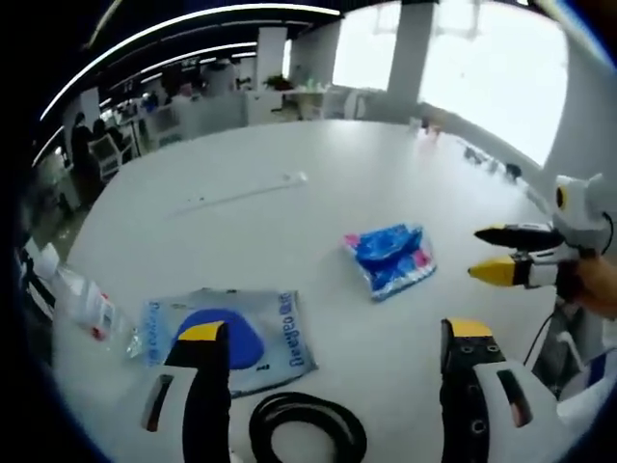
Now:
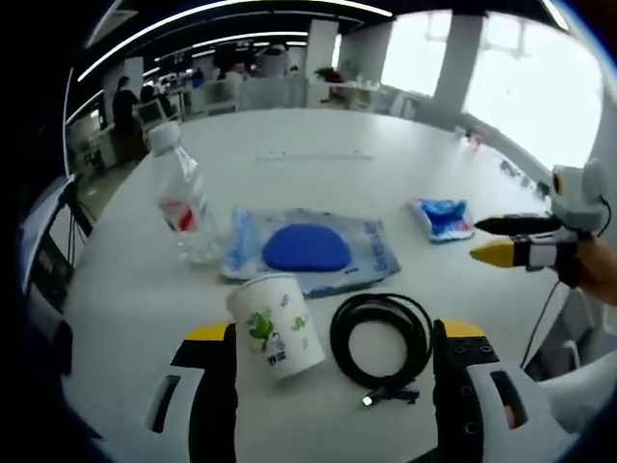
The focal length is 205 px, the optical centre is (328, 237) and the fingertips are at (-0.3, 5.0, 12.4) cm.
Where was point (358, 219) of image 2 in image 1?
[271, 293]
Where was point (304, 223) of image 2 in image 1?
[208, 308]
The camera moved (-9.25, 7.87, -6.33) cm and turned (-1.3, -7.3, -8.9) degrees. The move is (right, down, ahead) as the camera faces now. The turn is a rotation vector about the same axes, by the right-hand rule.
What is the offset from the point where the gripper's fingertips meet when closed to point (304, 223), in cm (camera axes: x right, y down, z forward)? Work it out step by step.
Match in image 1: (208, 308)
Lens distortion: too large to triangulate
Estimated depth ~ 28.9 cm
Right of the camera = (x - centre x) * depth / focal length = (304 - 328) * 28.9 / 205 = -3.4 cm
Down from the camera = (y - centre y) * depth / focal length = (223 - 237) * 28.9 / 205 = -2.0 cm
From the fingertips = (right, down, depth) - fingertips = (-3.4, -2.0, 28.9) - (-0.3, 5.0, 12.4) = (-3.1, -7.0, 16.5) cm
Would closing now pinch that exact spot? no
